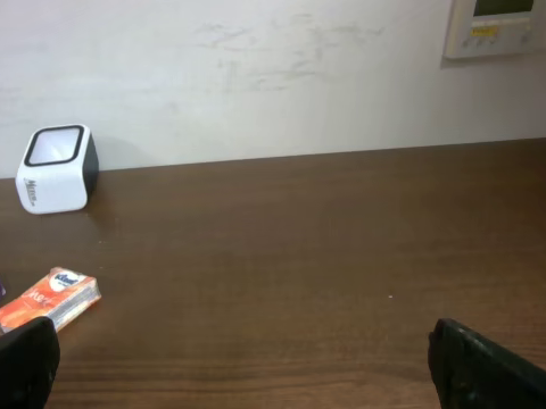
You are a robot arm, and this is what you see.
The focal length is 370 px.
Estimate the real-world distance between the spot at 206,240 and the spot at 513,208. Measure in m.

~0.374 metres

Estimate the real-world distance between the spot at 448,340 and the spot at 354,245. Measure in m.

~0.325 metres

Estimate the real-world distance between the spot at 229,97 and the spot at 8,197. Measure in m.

~0.378 metres

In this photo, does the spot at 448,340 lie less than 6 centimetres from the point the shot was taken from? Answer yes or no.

No.

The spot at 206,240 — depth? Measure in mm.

About 426 millimetres from the camera.

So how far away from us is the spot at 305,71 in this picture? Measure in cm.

The camera is 57.2 centimetres from the spot at 305,71.

